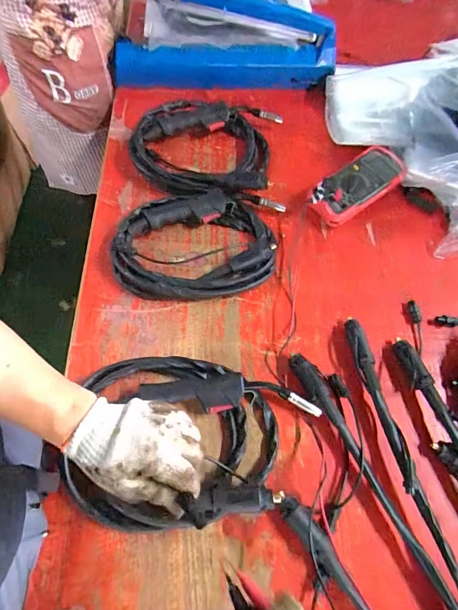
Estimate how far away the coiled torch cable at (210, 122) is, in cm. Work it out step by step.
Edges: (128, 148), (269, 148)
True size: about 30.1 cm
Size in pixels = 269 - 128 = 141 px
Focal length: about 360 px
Depth = focal length * true size / size in pixels = 360 * 30.1 / 141 = 76.9 cm
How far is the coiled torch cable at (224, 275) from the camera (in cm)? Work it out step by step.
Edges: (111, 258), (275, 236)
True size: about 30.4 cm
Size in pixels = sqrt((275 - 111)^2 + (258 - 236)^2) = 165 px
Depth = focal length * true size / size in pixels = 360 * 30.4 / 165 = 66.3 cm
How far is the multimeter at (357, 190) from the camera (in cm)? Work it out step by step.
Edges: (316, 213), (398, 156)
True size: about 19.9 cm
Size in pixels = sqrt((398 - 316)^2 + (213 - 156)^2) = 100 px
Depth = focal length * true size / size in pixels = 360 * 19.9 / 100 = 71.6 cm
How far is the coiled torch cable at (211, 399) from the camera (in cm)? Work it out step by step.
Edges: (60, 474), (320, 410)
True size: about 38.8 cm
Size in pixels = sqrt((320 - 60)^2 + (474 - 410)^2) = 268 px
Depth = focal length * true size / size in pixels = 360 * 38.8 / 268 = 52.1 cm
